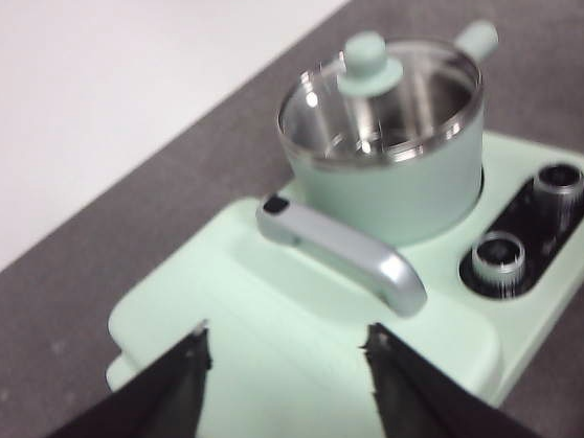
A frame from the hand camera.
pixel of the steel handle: (349, 252)
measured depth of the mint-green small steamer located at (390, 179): 32.7cm
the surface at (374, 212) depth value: 35.1cm
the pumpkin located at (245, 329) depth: no pumpkin in this image
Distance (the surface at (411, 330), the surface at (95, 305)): 37.0cm
